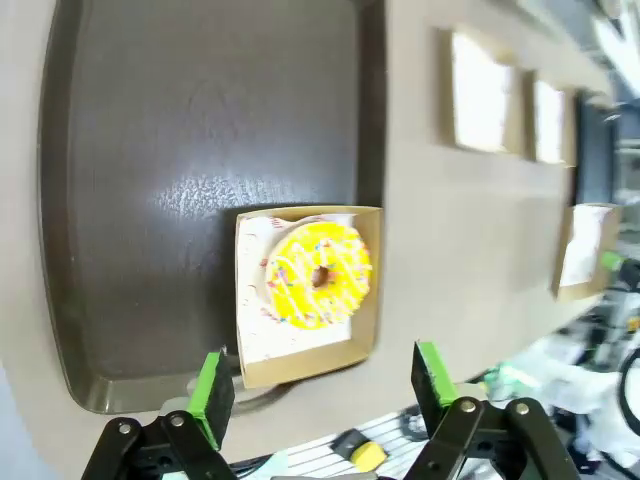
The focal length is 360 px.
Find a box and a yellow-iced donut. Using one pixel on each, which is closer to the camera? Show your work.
Box: at (472, 109), depth ≈ 39.8 cm
Yellow-iced donut: at (318, 267), depth ≈ 29.3 cm
Depths: 29.3 < 39.8
Closer: yellow-iced donut
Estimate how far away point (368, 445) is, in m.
0.581
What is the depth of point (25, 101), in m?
0.197
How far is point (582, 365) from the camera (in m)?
1.838
